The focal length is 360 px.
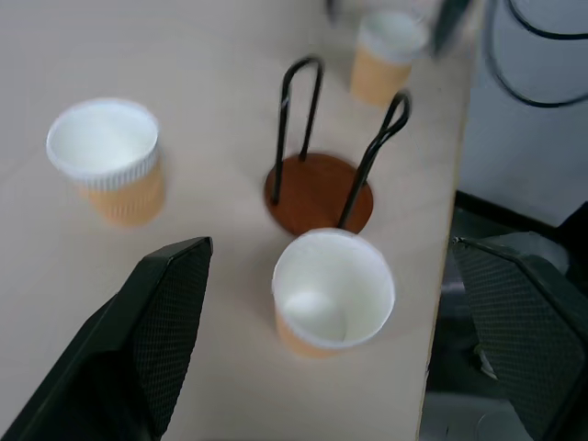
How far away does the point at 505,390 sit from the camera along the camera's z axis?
0.262 ft

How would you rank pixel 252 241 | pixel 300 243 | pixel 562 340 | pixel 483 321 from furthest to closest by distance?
pixel 252 241, pixel 300 243, pixel 483 321, pixel 562 340

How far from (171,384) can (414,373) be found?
0.250 meters

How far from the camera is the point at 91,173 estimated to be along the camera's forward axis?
0.770ft

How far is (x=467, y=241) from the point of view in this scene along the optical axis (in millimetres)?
99

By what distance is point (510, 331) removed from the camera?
0.257ft

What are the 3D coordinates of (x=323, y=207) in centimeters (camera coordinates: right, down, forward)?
(2.8, -1.4, 33.7)

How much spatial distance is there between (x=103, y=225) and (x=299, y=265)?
0.185 meters

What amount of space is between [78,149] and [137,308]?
254 mm

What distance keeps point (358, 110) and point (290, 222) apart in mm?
178

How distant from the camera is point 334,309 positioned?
28.0cm

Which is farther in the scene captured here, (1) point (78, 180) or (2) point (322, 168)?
(2) point (322, 168)

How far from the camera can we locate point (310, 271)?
26.1 centimetres

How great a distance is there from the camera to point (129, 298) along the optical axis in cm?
6.7

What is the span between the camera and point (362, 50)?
37.9 centimetres

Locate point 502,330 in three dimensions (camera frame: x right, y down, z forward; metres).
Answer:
(0.047, 0.025, 0.081)

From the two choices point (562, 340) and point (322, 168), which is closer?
point (562, 340)

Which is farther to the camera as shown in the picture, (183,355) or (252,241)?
(252,241)

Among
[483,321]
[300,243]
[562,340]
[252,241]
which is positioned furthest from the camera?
[252,241]

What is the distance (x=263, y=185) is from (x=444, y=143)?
0.697 ft

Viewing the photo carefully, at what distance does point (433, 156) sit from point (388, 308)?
0.779ft

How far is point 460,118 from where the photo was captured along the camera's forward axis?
0.430m

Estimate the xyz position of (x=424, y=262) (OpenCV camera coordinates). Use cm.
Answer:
(11.8, 3.6, 32.6)
